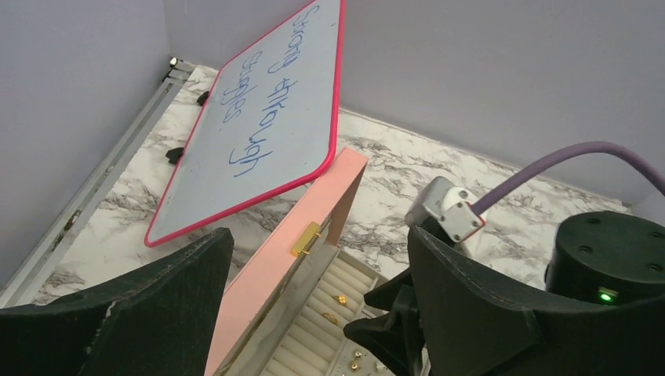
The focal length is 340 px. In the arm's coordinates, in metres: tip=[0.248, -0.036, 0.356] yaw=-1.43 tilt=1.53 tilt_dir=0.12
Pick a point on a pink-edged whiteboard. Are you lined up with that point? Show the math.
Pink-edged whiteboard: at (259, 146)
Going straight down, the gripper lands at: (255, 358)
Gap right in the picture ~ -0.031 m
Gap up in the picture ~ 0.205 m
Picture right, in the arm's axes = (cos(yaw), sin(yaw)) = (cos(-1.43), sin(-1.43)) = (0.140, -0.990)
Picture up, in the arm's axes = (-sin(yaw), cos(yaw)) = (0.990, 0.140)
Move = gap right * picture right + gap up * picture up = -0.031 * (0.140, -0.990) + 0.205 * (0.990, 0.140) = (0.199, 0.059) m
Target = tip + move = (0.248, -0.036) + (0.199, 0.059) = (0.447, 0.023) m
Length of the move = sqrt(0.199**2 + 0.059**2) = 0.208 m
Lined up (within 0.02 m)? 0.208 >= 0.02, so no
